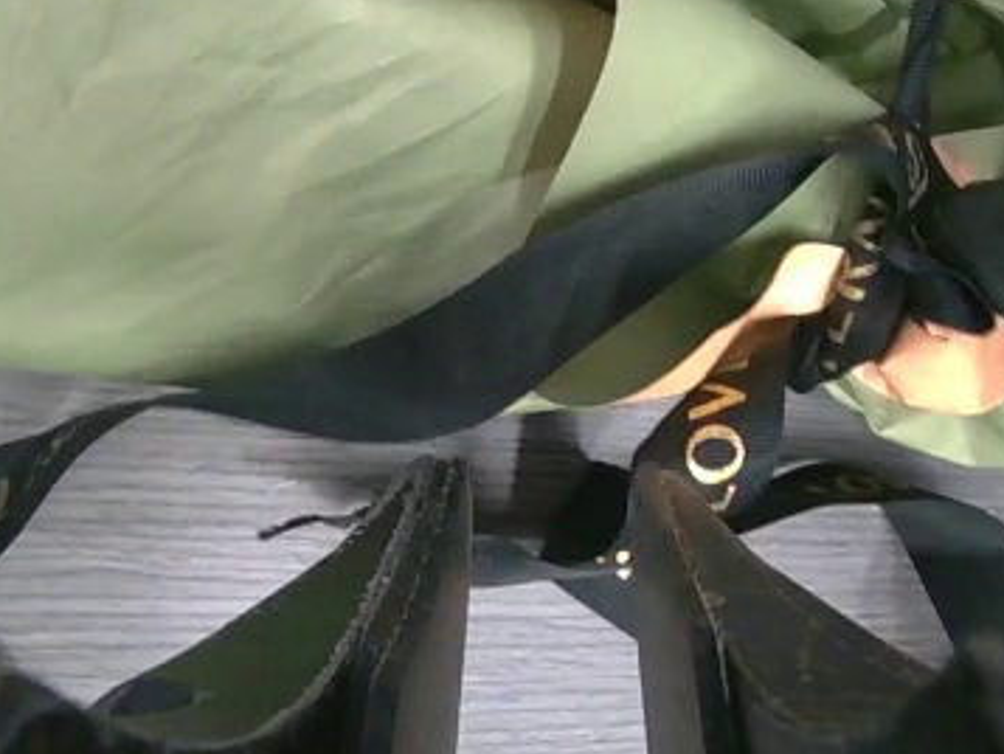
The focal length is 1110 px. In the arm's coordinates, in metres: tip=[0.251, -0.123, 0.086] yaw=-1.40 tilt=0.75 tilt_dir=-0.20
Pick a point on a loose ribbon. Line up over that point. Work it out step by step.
Loose ribbon: at (516, 294)
Spot straight below the gripper: (434, 382)
Offset right in the image ≈ 0.000 m
Offset up in the image ≈ 0.024 m
Image right, in the arm's axes = (cos(yaw), sin(yaw)) = (cos(-1.40), sin(-1.40)) = (0.170, -0.985)
Image up, in the arm's axes = (-sin(yaw), cos(yaw)) = (0.985, 0.170)
Move = offset right × image right + offset up × image up = 0.000 × (0.170, -0.985) + 0.024 × (0.985, 0.170) = (0.024, 0.004) m
Target = tip + move = (0.251, -0.123) + (0.024, 0.004) = (0.275, -0.119) m
Distance to move = √(0.024² + 0.004²) = 0.024 m
Lined up to begin with (within 0.02 m)? 0.024 ≥ 0.02, so no
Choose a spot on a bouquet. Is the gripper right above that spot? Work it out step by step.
Bouquet: at (97, 40)
Spot straight below the gripper: (434, 382)
Offset right in the image ≈ -0.053 m
Offset up in the image ≈ 0.058 m
Image right, in the arm's axes = (cos(yaw), sin(yaw)) = (cos(-1.40), sin(-1.40)) = (0.170, -0.985)
Image up, in the arm's axes = (-sin(yaw), cos(yaw)) = (0.985, 0.170)
Move = offset right × image right + offset up × image up = -0.053 × (0.170, -0.985) + 0.058 × (0.985, 0.170) = (0.048, 0.062) m
Target = tip + move = (0.251, -0.123) + (0.048, 0.062) = (0.299, -0.061) m
Distance to move = √(0.048² + 0.062²) = 0.078 m
Lined up (within 0.02 m)? 0.078 ≥ 0.02, so no
